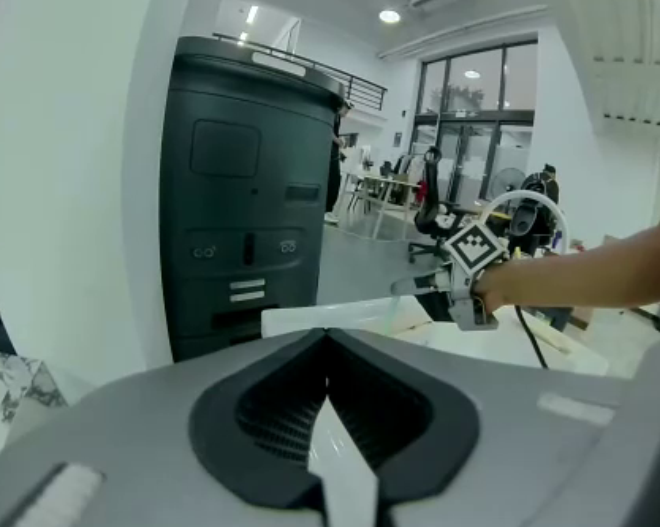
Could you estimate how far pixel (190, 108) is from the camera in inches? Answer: 15.8
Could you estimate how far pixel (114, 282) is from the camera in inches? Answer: 8.9
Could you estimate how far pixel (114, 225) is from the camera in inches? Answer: 8.0
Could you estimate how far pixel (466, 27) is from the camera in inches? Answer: 119.0
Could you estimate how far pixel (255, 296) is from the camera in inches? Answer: 27.0
